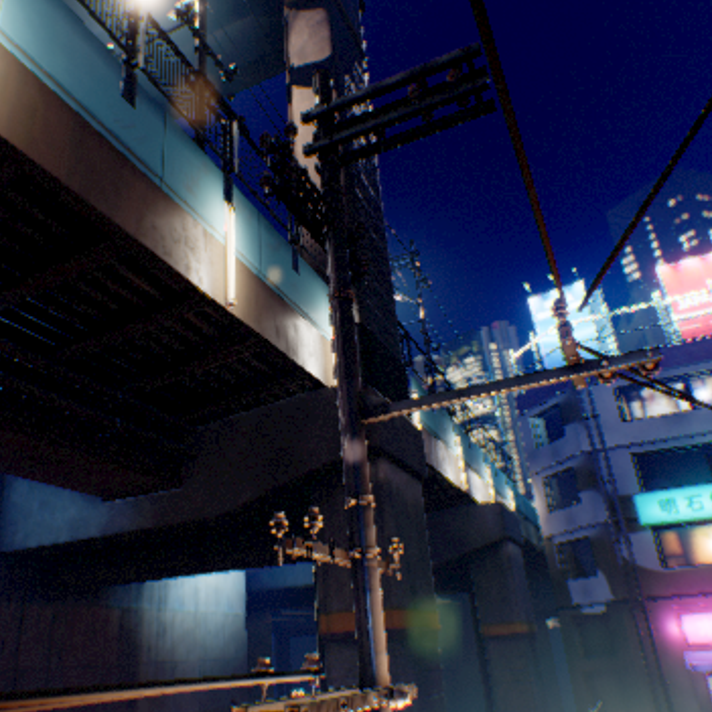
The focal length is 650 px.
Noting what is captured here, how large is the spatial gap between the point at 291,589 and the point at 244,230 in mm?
20323

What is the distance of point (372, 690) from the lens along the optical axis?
13.1 ft

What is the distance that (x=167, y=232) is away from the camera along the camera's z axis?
882cm

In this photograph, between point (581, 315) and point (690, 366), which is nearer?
point (690, 366)

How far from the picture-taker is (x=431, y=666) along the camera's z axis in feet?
42.6

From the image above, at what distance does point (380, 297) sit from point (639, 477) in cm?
1817

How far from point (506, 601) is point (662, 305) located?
56.4 ft

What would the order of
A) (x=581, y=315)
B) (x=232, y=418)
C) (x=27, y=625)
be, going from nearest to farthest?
(x=232, y=418)
(x=27, y=625)
(x=581, y=315)

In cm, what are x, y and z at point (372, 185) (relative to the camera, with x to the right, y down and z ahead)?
(37, -467, 1781)

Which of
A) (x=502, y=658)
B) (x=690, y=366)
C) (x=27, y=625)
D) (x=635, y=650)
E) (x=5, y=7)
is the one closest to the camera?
(x=5, y=7)

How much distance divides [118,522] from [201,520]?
7.15ft

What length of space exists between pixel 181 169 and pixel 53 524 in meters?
9.37

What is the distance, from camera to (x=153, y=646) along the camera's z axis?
19.2 m

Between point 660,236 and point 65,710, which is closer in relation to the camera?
point 65,710

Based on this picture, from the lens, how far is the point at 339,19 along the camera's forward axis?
1889 centimetres

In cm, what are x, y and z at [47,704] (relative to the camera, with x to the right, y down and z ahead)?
(-108, 122, 220)

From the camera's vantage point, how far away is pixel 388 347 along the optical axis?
15.5m

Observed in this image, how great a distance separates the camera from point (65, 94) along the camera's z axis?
291 inches

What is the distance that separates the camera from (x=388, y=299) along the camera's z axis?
16582 millimetres

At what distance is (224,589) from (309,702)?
21675 mm

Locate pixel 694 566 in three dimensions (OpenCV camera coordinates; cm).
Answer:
(1286, 809, 2606)

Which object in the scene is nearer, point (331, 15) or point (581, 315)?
point (331, 15)

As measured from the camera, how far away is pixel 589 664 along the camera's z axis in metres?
27.6
